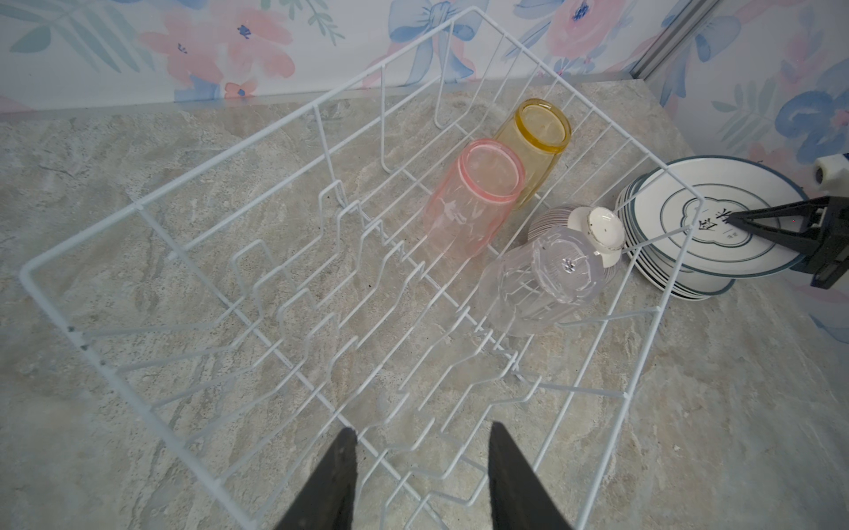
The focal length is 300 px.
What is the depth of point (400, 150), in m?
0.394
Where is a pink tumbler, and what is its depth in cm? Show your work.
Location: (473, 199)
Endpoints: (442, 180), (505, 218)
Size in pixels = √((505 − 442)² + (218 − 180)²) = 74 px
Actual size ≈ 6.7 cm
Depth = focal length × actual size ÷ size in pixels = 300 × 6.7 ÷ 74 = 27.2 cm
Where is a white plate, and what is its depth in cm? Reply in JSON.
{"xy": [735, 183], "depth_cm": 40.0}
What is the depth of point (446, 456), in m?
0.281
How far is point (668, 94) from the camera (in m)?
0.614
